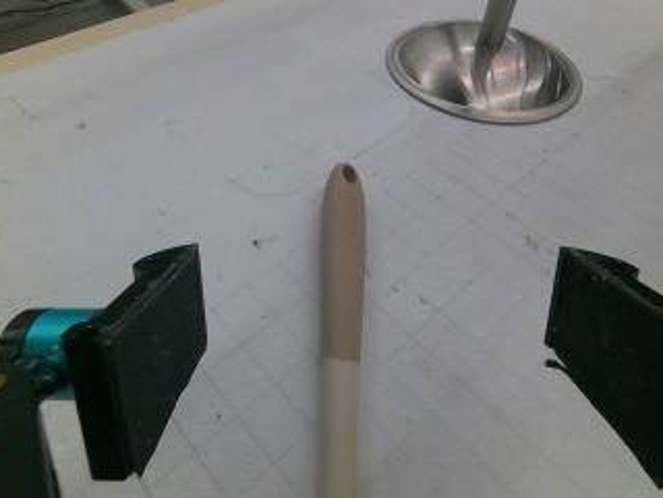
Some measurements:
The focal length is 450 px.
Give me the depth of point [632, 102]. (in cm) 32.9 cm
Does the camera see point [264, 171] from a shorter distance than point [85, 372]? nope
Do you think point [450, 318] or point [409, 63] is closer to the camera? point [450, 318]
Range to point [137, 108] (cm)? 30.2 cm
